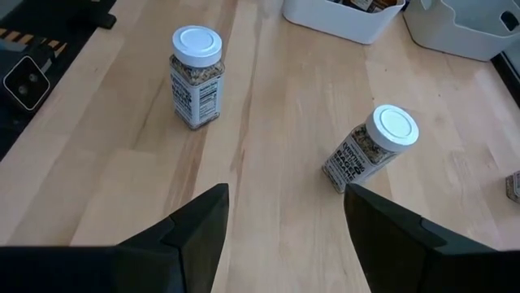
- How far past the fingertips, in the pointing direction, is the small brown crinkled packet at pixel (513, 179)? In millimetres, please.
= 224
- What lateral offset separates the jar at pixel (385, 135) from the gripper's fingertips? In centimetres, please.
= right: 9.7
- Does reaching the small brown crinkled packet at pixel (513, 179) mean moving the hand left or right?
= right
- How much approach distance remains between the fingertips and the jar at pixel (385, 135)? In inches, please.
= 4.7
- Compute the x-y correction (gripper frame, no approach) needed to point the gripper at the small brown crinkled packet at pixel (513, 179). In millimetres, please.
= right: 337, down: 111
